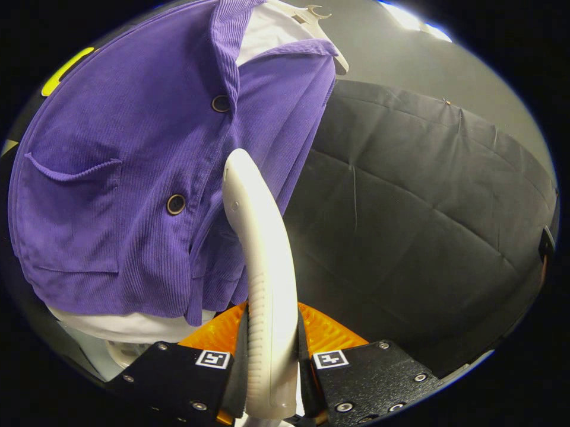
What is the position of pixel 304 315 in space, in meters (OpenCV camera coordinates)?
(0.014, 0.075, 0.110)

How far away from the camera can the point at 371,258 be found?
1.692ft

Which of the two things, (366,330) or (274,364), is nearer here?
(274,364)

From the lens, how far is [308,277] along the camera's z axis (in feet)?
2.02

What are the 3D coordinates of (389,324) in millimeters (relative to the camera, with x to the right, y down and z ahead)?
(324, 375, 429)

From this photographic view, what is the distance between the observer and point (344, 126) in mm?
631

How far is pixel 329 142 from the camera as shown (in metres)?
0.66

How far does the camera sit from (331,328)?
0.300 ft

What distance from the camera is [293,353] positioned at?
0.259ft

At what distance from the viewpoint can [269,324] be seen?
91 mm

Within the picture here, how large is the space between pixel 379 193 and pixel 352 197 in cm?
9.0

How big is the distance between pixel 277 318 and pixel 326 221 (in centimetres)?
54.5

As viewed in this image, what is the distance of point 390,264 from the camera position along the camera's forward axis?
48.0cm

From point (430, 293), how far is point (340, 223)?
1.253 ft

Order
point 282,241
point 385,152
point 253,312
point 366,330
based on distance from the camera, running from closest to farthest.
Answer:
point 253,312
point 282,241
point 366,330
point 385,152

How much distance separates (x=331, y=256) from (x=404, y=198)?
303 mm

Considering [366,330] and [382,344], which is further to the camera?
[366,330]
